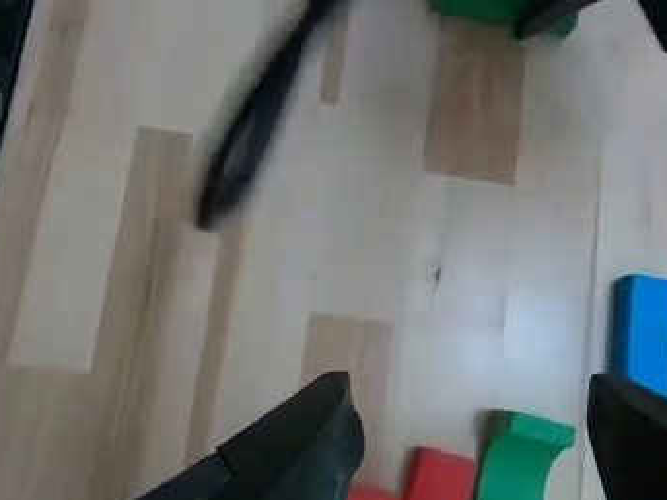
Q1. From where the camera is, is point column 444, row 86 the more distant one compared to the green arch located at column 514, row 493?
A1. Yep.

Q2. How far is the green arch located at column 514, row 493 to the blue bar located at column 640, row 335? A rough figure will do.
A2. Around 0.09 m.

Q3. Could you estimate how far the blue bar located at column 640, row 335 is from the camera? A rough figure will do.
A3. Around 0.27 m.

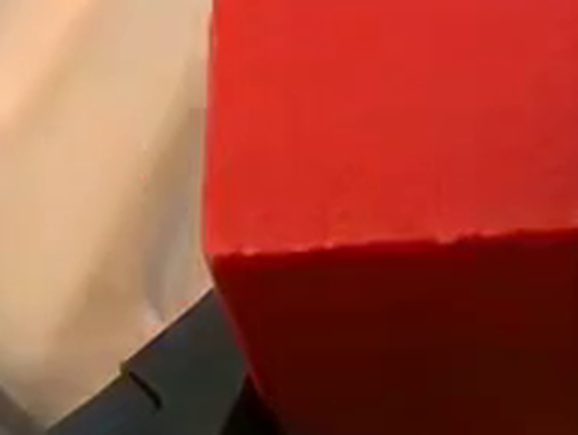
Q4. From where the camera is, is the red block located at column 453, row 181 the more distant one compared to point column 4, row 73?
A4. Nope.

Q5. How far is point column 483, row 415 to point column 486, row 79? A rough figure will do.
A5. Around 0.03 m.

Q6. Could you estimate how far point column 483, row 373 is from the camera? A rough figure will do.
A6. Around 0.07 m.

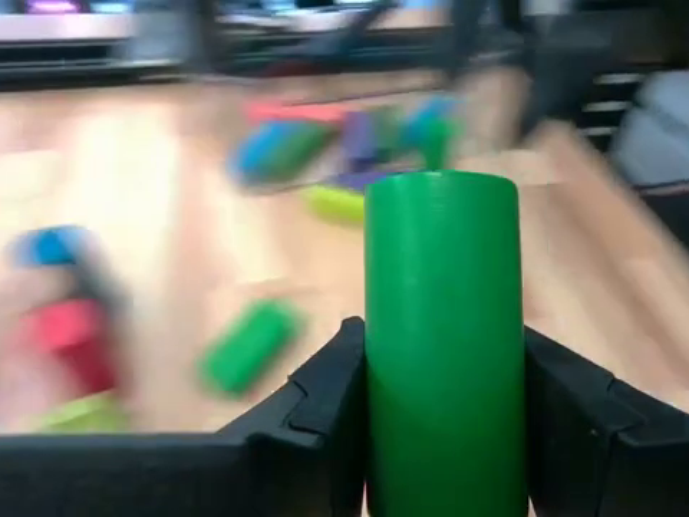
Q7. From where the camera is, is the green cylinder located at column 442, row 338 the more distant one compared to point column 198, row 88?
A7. Nope.

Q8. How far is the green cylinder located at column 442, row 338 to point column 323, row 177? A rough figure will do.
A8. Around 0.35 m.

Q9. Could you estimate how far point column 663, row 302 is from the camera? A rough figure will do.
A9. Around 0.32 m.

